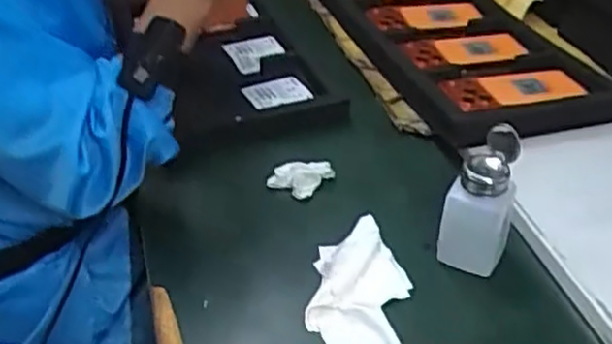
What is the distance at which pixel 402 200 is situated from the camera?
0.692 m

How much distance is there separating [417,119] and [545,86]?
164 millimetres

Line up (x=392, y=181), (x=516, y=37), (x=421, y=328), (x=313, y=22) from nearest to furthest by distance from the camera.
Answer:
(x=421, y=328) → (x=392, y=181) → (x=516, y=37) → (x=313, y=22)

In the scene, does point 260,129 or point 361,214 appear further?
point 260,129

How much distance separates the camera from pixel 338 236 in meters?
0.660

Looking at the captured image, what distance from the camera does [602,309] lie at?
574 mm

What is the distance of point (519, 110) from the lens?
75.7 cm

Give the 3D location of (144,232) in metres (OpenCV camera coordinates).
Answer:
(-0.162, 0.060, 0.715)

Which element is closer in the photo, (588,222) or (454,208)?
(454,208)

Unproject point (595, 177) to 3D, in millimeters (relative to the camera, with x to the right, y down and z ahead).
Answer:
(294, 6, 729)

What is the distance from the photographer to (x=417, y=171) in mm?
739

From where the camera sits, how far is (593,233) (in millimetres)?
673

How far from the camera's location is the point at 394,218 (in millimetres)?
677

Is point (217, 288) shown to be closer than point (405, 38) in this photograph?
Yes

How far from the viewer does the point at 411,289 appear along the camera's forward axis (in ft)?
2.041

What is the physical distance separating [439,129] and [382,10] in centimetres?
26.5

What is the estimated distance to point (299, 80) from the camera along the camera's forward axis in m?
0.843

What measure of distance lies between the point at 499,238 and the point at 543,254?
4.5cm

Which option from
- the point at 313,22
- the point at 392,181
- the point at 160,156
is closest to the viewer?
the point at 160,156

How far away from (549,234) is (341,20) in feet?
1.395

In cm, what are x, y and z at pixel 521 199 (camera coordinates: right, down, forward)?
(20.8, 2.6, 69.3)

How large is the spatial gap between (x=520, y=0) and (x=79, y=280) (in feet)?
2.167

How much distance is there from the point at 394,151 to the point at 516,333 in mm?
257
